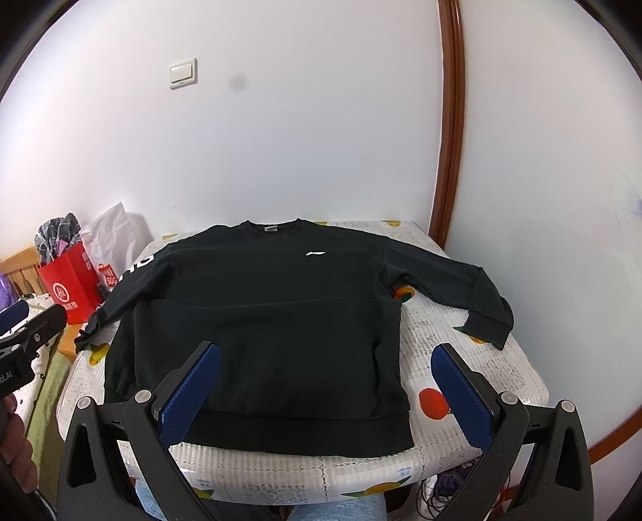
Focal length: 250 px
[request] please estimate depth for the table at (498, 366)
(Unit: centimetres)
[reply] About 32.5 cm
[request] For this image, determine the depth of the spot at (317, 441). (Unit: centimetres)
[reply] About 25.4 cm
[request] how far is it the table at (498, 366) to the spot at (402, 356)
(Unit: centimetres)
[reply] About 18.0 cm
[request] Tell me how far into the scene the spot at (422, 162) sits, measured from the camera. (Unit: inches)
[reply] About 27.8 in
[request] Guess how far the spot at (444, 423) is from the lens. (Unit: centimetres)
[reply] About 26.4 cm
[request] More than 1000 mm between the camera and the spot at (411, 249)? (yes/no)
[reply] No
